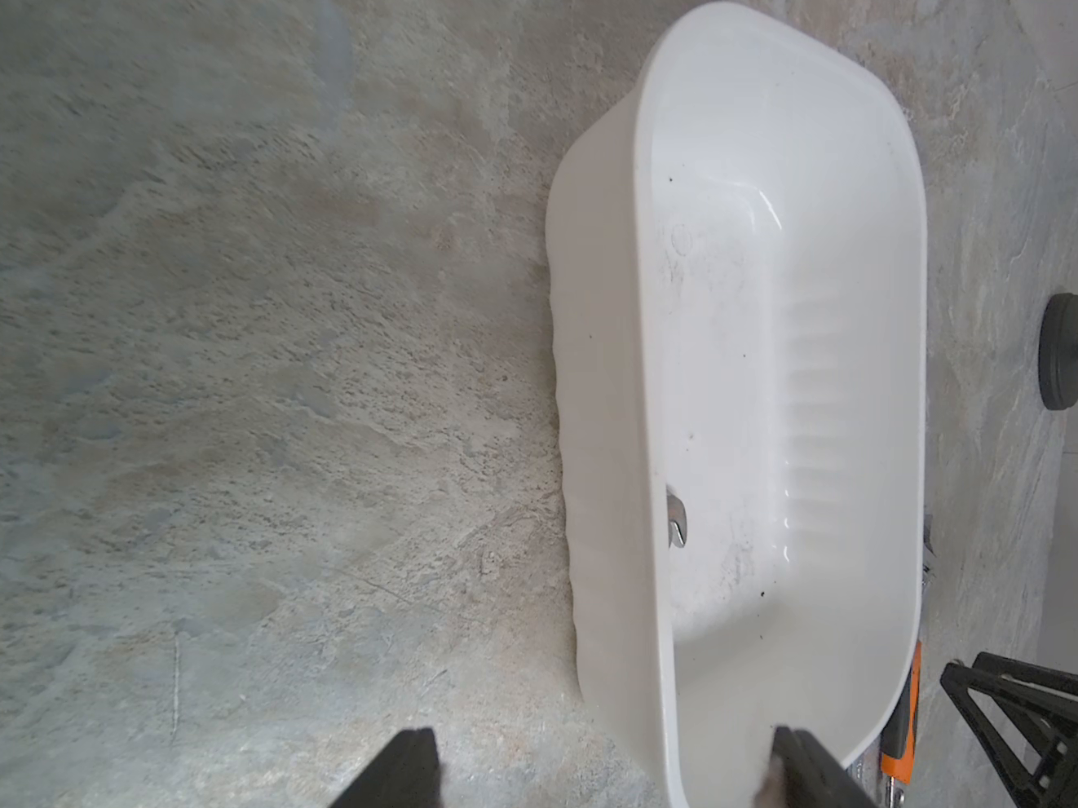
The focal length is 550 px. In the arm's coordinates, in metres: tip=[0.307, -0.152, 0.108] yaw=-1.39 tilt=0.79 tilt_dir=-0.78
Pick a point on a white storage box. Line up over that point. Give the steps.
White storage box: at (728, 350)
Going straight down, the gripper lands at: (416, 595)
Error right in the picture ≈ 0.135 m
Error up in the picture ≈ 0.075 m
Picture right, in the arm's axes = (cos(yaw), sin(yaw)) = (cos(-1.39), sin(-1.39)) = (0.180, -0.984)
Picture up, in the arm's axes = (-sin(yaw), cos(yaw)) = (0.984, 0.180)
Move = error right × picture right + error up × picture up = 0.135 × (0.180, -0.984) + 0.075 × (0.984, 0.180) = (0.098, -0.119) m
Goal = tip + move = (0.307, -0.152) + (0.098, -0.119) = (0.405, -0.271) m
Distance to move = √(0.098² + (-0.119)²) = 0.154 m
Already lined up (within 0.02 m)? 0.154 ≥ 0.02, so no
